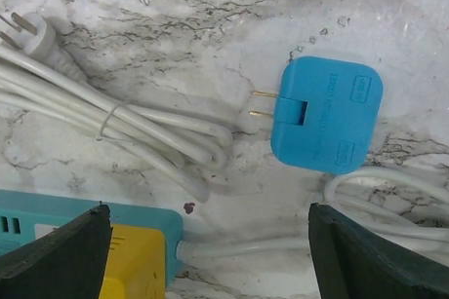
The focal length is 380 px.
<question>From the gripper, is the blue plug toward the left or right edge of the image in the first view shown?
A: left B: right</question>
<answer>B</answer>
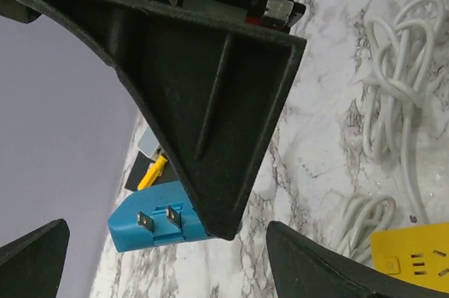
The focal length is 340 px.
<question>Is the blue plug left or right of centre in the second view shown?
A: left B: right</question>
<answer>A</answer>
